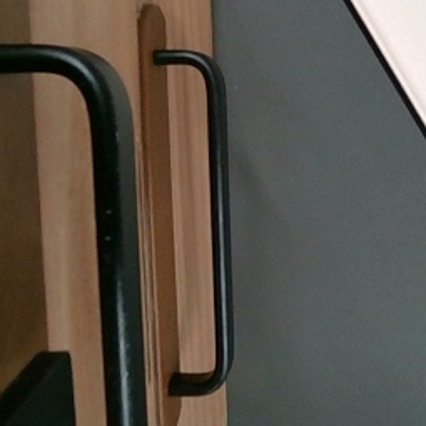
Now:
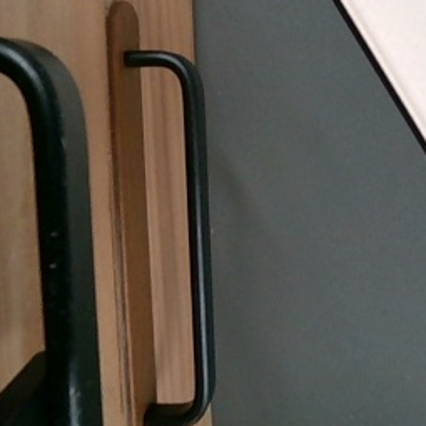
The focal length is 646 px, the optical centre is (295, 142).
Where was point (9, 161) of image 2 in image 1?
[61, 150]
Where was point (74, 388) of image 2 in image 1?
[124, 342]
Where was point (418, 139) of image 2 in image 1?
[422, 132]
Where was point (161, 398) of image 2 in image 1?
[183, 368]
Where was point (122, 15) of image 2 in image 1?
[151, 17]
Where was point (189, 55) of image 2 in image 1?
[210, 53]
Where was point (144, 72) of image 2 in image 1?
[170, 70]
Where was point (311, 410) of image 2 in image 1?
[319, 385]
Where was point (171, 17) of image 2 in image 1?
[192, 16]
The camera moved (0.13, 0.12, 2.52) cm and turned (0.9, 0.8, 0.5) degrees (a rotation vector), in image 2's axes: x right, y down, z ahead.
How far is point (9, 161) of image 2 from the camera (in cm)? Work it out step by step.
Same point in image 1: (61, 150)
Lens distortion: small
Corrected for the turn = (61, 150) rotated by (-0.9, -0.8, -0.5) degrees = (51, 162)
Shift in x = 51 - 9 = 42 px
Pixels from centre = 51 - 295 = -244 px
Depth = (focal length · move right - pixels from centre · move ahead) / shift = (646 · 0.13 - (-244) · 2.52) / 42 = (83.98 - (-614.88)) / 42 = 698.86 / 42 = 16.6 cm
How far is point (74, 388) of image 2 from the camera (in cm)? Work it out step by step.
Same point in image 1: (124, 342)
Lens distortion: small
Corrected for the turn = (124, 342) rotated by (-0.9, -0.8, -0.5) degrees = (115, 356)
Shift in x = 115 - 74 = 41 px
Pixels from centre = 115 - 295 = -180 px
Depth = (focal length · move right - pixels from centre · move ahead) / shift = (646 · 0.13 - (-180) · 2.52) / 41 = (83.98 - (-453.6)) / 41 = 537.58 / 41 = 13.1 cm
